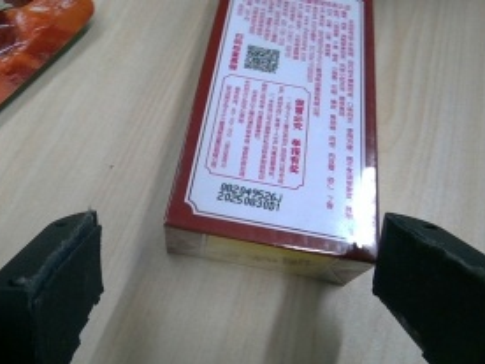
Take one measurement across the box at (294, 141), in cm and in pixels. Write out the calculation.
Actual size ≈ 5.8 cm
Endpoints: (185, 141), (375, 141)
Size in pixels = 375 - 185 = 190 px
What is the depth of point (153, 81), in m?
0.152
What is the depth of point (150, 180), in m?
0.134
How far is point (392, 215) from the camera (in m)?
0.088
